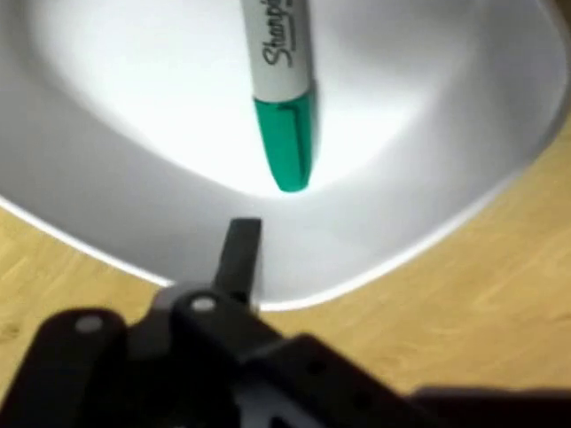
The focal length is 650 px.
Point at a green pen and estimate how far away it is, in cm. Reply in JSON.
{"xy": [279, 32], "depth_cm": 23.3}
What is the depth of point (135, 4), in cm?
23.6
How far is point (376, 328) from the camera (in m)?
0.383
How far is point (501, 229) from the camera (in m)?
0.324
